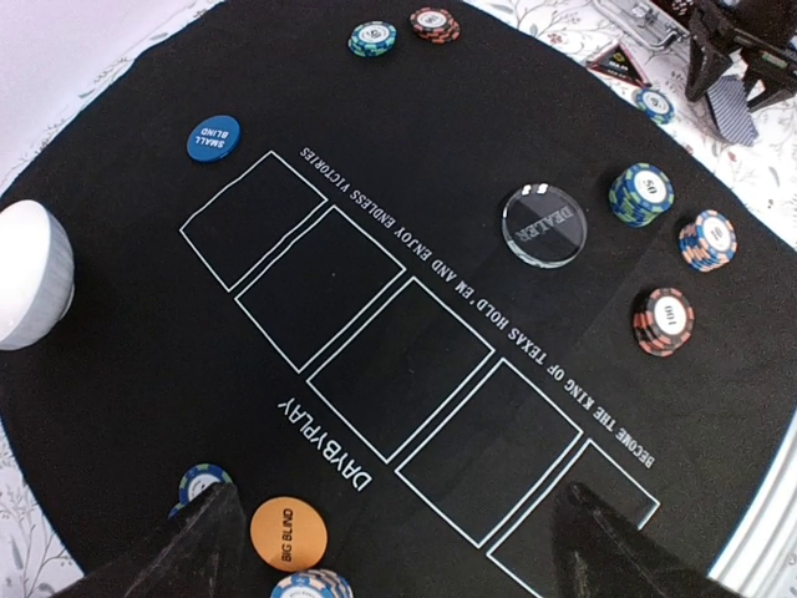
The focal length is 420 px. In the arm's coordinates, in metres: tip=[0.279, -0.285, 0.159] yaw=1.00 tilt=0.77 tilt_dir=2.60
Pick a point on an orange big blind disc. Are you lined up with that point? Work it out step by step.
Orange big blind disc: at (288, 532)
Going straight down, the gripper lands at: (406, 463)
Gap right in the picture ≈ -0.072 m
Gap up in the picture ≈ -0.046 m
Picture right, in the arm's axes = (cos(yaw), sin(yaw)) = (cos(1.00), sin(1.00)) = (0.540, 0.841)
Picture up, in the arm's axes = (-sin(yaw), cos(yaw)) = (-0.841, 0.540)
Move = gap right × picture right + gap up × picture up = -0.072 × (0.540, 0.841) + (-0.046) × (-0.841, 0.540) = (0.000, -0.085) m
Goal = tip + move = (0.279, -0.285) + (0.000, -0.085) = (0.279, -0.370) m
Distance to move = √(0.000² + (-0.085)²) = 0.085 m
Lined up (within 0.02 m)? 0.085 ≥ 0.02, so no
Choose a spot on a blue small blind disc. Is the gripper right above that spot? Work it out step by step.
Blue small blind disc: at (213, 137)
Going straight down, the gripper lands at: (406, 463)
Gap right in the picture ≈ -0.157 m
Gap up in the picture ≈ 0.245 m
Picture right, in the arm's axes = (cos(yaw), sin(yaw)) = (cos(1.00), sin(1.00)) = (0.540, 0.841)
Picture up, in the arm's axes = (-sin(yaw), cos(yaw)) = (-0.841, 0.540)
Move = gap right × picture right + gap up × picture up = -0.157 × (0.540, 0.841) + 0.245 × (-0.841, 0.540) = (-0.291, 0.000) m
Goal = tip + move = (0.279, -0.285) + (-0.291, 0.000) = (-0.012, -0.285) m
Distance to move = √((-0.291)² + 0.000²) = 0.291 m
Lined up (within 0.02 m)? 0.291 ≥ 0.02, so no
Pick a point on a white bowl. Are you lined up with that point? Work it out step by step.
White bowl: at (24, 274)
Going straight down, the gripper lands at: (406, 463)
Gap right in the picture ≈ -0.267 m
Gap up in the picture ≈ 0.104 m
Picture right, in the arm's axes = (cos(yaw), sin(yaw)) = (cos(1.00), sin(1.00)) = (0.540, 0.841)
Picture up, in the arm's axes = (-sin(yaw), cos(yaw)) = (-0.841, 0.540)
Move = gap right × picture right + gap up × picture up = -0.267 × (0.540, 0.841) + 0.104 × (-0.841, 0.540) = (-0.232, -0.168) m
Goal = tip + move = (0.279, -0.285) + (-0.232, -0.168) = (0.047, -0.453) m
Distance to move = √((-0.232)² + (-0.168)²) = 0.286 m
Lined up (within 0.02 m)? 0.286 ≥ 0.02, so no
